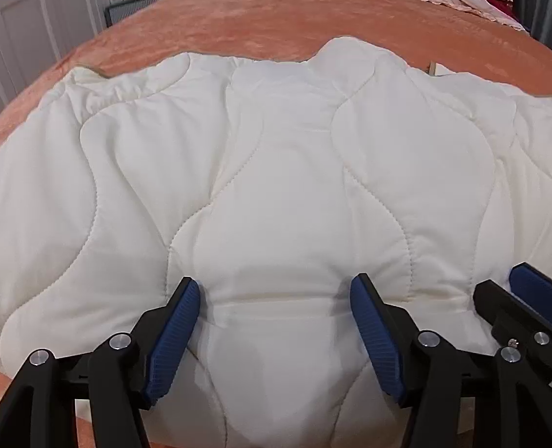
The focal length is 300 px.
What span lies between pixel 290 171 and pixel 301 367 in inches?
3.23

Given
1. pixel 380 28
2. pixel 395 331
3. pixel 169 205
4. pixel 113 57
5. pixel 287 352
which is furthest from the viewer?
pixel 380 28

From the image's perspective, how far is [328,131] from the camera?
0.141m

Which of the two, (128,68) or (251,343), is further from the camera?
(128,68)

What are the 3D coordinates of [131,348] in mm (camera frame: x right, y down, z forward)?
(-38, 34, 69)

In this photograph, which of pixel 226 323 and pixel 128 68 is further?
pixel 128 68

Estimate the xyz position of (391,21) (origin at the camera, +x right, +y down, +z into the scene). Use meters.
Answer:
(0.262, -0.451, 0.525)

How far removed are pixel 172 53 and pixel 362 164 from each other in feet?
1.240

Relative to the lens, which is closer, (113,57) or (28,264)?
(28,264)

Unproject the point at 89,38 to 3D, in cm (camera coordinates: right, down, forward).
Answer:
(-103.2, -99.7, 117.2)

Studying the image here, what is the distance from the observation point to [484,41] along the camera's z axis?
1.730 feet

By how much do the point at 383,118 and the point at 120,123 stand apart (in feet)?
0.459

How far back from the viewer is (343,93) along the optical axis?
0.508ft

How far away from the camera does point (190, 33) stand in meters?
0.447

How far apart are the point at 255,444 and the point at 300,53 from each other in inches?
16.15

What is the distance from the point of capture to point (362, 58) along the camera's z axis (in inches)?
6.76

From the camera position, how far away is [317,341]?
10.5cm

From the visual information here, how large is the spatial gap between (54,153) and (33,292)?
0.233 feet

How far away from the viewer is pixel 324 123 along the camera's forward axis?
0.143 m

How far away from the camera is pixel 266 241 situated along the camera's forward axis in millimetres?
118

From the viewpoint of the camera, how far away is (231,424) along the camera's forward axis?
0.090m

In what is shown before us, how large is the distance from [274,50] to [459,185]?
0.340 metres

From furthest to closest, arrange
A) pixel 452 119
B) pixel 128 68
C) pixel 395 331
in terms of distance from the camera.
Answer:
1. pixel 128 68
2. pixel 452 119
3. pixel 395 331
